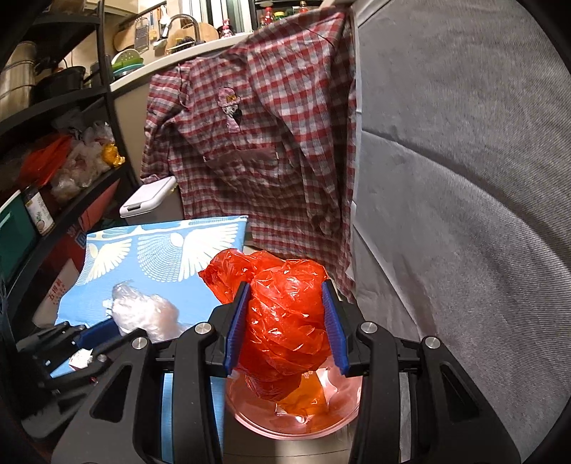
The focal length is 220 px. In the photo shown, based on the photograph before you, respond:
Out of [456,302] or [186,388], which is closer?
[186,388]

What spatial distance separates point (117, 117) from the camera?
607 mm

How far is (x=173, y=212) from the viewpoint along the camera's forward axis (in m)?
0.78

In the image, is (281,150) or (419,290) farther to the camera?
(281,150)

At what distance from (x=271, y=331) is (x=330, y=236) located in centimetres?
54.1

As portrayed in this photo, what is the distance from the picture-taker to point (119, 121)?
0.62m

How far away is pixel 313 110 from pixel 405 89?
0.22 meters

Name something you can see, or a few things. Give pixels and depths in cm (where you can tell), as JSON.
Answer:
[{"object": "clear bag", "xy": [143, 314]}, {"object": "bunched red plastic bag", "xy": [282, 314], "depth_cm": 10.1}, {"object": "pink bin", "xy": [250, 410]}]

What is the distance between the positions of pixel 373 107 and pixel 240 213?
0.66 meters

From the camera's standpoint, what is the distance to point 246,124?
575 millimetres

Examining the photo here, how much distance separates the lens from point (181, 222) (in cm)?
50.5

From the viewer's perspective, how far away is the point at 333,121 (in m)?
0.38

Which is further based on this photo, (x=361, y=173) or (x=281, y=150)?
(x=281, y=150)

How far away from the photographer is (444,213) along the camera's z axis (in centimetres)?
16.1

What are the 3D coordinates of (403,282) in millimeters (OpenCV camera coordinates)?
(155, 64, 255)

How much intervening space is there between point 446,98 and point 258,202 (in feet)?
2.26

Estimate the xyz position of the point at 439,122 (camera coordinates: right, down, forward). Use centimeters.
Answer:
(13.7, -9.9, 14.0)

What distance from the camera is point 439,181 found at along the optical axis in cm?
16.2
